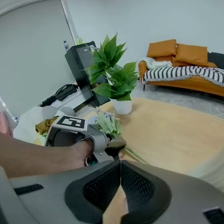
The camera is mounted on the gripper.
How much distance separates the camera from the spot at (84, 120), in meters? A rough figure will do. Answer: 0.20 m
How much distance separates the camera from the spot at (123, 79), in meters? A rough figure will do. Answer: 0.33 m
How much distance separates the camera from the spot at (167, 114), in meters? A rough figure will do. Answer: 0.32 m
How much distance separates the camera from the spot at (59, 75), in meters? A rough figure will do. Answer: 1.60 m
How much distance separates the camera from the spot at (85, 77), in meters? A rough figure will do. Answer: 1.26 m
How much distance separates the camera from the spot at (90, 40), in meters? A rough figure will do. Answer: 1.55 m
